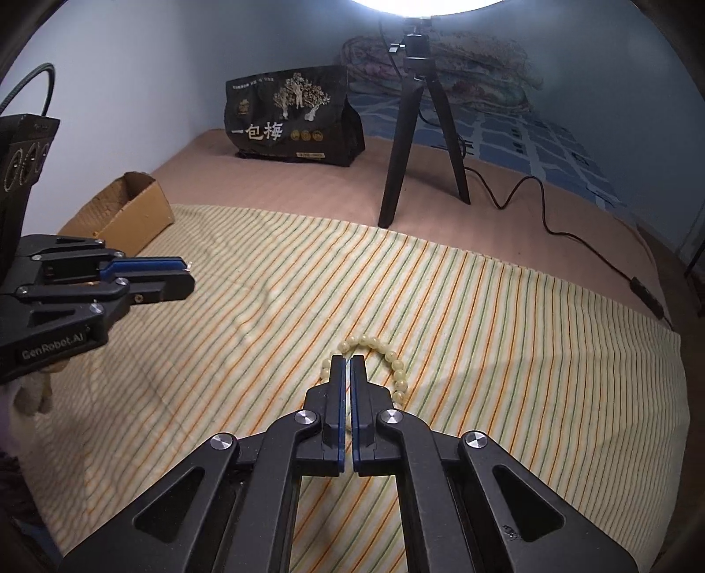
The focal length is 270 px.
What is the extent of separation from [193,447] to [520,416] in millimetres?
207

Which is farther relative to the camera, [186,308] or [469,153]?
[469,153]

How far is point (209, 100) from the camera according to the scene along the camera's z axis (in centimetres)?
48.4

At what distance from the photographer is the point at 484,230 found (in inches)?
9.88

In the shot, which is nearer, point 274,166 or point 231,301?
point 231,301

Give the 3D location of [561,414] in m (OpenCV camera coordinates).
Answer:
(0.143, 0.081, 0.125)

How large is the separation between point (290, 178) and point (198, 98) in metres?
0.442

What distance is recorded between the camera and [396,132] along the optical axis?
22.3 cm

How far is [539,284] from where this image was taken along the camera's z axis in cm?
19.6

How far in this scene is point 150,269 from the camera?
0.415 feet

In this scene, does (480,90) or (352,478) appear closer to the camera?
(352,478)

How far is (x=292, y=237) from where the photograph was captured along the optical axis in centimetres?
25.0

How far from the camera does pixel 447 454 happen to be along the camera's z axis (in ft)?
0.201

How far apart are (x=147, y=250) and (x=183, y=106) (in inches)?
17.52

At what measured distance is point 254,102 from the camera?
1.081 feet

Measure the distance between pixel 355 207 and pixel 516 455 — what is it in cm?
26.8

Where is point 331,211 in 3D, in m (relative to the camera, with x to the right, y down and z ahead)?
(-0.017, -0.086, 0.278)
